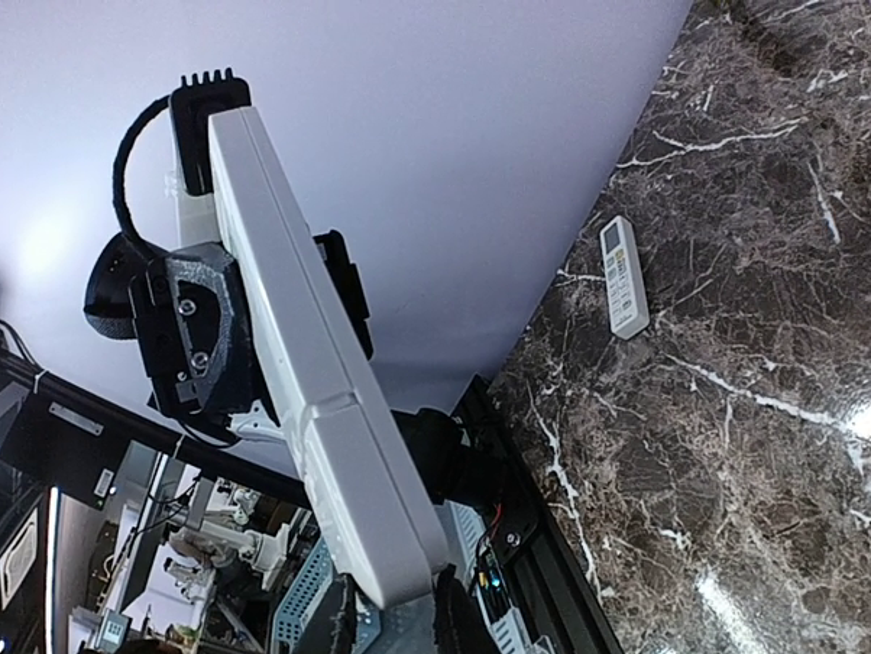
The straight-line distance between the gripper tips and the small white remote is forty centimetres.
